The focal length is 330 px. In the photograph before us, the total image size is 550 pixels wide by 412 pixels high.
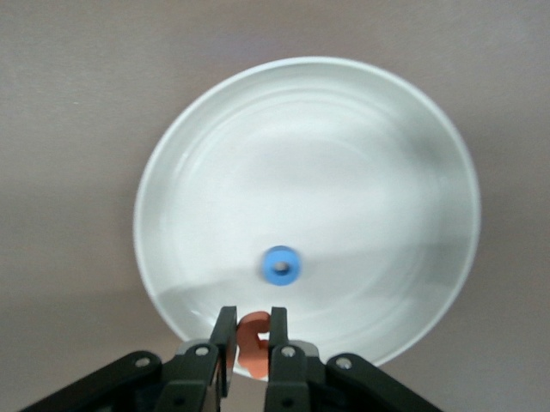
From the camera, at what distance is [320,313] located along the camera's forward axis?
0.746 ft

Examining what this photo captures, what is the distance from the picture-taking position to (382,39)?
0.190 meters

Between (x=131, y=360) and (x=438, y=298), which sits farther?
(x=438, y=298)

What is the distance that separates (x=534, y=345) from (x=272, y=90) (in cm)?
27.0

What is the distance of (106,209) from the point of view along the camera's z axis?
0.206m

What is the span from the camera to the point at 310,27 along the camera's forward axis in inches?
7.34

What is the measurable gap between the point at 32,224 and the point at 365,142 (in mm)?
212

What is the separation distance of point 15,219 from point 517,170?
321 mm

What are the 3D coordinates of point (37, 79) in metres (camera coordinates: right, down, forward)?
(-0.135, -0.072, 0.185)

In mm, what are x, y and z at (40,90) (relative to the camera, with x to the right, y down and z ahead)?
(-134, -66, 186)

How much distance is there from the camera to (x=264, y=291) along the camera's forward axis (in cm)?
22.0

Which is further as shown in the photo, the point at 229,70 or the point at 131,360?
the point at 229,70

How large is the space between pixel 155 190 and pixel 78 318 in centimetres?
11.7

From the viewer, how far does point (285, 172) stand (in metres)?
0.202

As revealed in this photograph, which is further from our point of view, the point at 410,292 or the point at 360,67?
the point at 410,292

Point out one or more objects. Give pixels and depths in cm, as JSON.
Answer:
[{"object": "unreadable orange letter", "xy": [252, 348], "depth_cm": 14.7}]

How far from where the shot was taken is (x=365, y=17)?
187 mm

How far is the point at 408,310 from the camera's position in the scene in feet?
0.718
